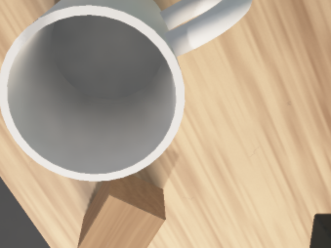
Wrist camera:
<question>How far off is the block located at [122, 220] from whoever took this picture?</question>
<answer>9.5 in.</answer>
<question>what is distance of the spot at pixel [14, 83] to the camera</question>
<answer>The camera is 6.4 in from the spot at pixel [14, 83].</answer>
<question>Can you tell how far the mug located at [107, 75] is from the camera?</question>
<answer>I'd estimate 9.3 in.</answer>
